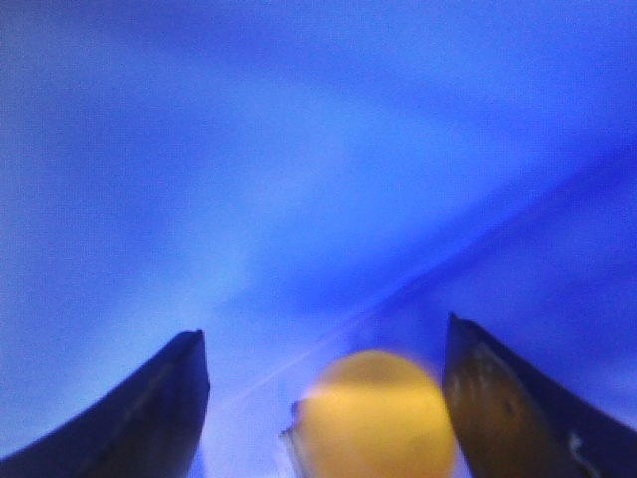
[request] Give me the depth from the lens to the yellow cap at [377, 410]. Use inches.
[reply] 5.0 inches
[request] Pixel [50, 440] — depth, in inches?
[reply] 2.8 inches
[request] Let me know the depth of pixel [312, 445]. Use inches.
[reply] 5.1 inches
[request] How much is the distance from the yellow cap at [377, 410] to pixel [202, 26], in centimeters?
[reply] 10.0 centimeters
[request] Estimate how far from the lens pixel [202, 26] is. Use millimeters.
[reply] 64 millimeters
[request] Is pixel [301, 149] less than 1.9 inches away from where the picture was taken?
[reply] No
